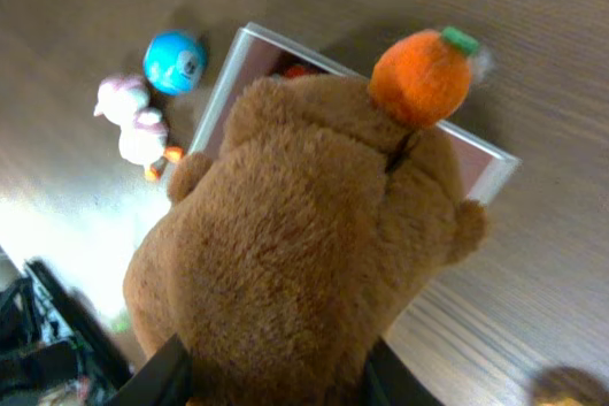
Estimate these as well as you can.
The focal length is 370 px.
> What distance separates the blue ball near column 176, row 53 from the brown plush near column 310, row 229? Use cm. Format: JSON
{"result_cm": 34.8}
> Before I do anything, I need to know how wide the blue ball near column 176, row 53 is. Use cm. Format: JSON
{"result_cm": 5.6}
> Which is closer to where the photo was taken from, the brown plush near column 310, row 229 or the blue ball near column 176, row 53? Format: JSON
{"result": "brown plush"}
